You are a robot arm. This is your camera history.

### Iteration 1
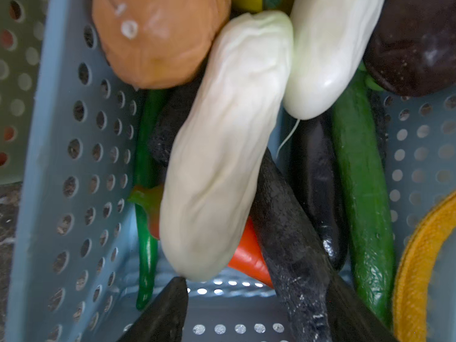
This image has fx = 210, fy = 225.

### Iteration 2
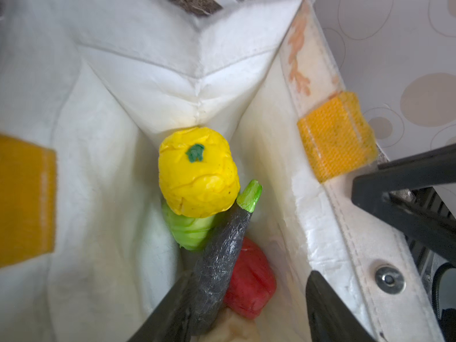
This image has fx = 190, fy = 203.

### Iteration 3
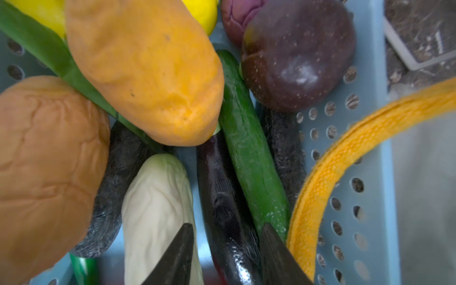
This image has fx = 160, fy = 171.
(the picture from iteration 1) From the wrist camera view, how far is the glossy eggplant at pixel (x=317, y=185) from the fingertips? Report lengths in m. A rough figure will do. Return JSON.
{"result_m": 0.08}
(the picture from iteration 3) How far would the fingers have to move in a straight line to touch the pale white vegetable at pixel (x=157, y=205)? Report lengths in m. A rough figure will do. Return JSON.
{"result_m": 0.04}
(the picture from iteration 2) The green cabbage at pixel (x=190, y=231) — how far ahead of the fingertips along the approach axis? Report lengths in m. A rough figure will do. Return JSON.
{"result_m": 0.08}
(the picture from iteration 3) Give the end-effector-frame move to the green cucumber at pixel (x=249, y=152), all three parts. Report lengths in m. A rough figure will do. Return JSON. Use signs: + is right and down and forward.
{"right_m": 0.02, "down_m": -0.03, "forward_m": 0.03}
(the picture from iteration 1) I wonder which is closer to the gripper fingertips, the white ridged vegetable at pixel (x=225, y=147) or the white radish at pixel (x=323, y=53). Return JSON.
{"result": "white ridged vegetable"}
